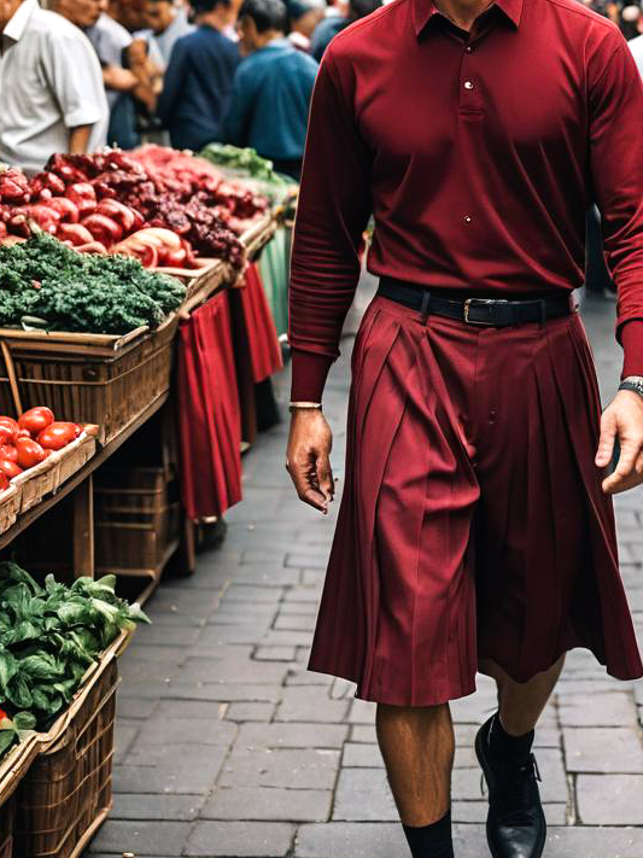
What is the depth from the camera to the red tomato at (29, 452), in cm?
414.8
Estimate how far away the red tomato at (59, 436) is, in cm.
439.5
